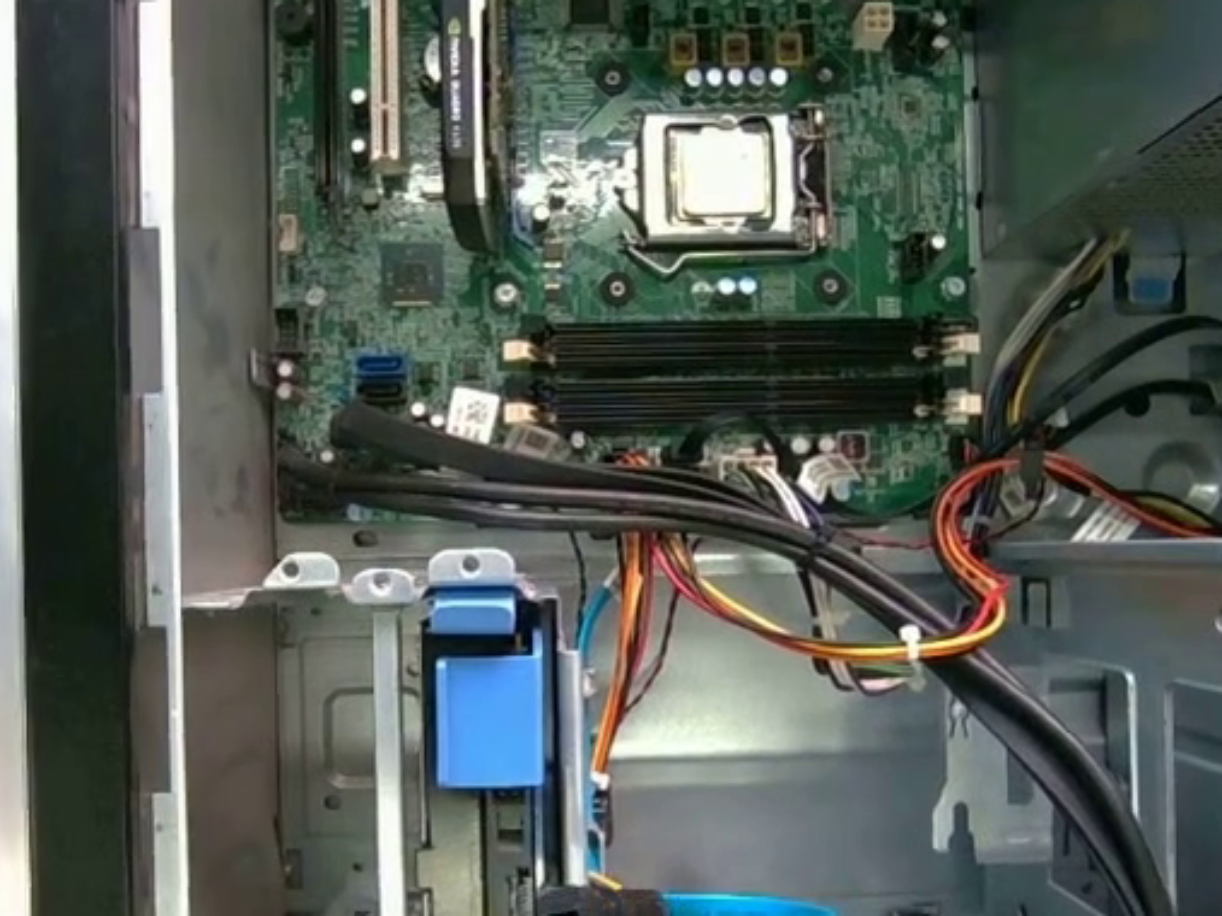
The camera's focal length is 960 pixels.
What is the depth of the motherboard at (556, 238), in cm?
33.7
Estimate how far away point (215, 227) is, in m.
0.268
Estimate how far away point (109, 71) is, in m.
0.175
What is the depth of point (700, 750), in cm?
34.8
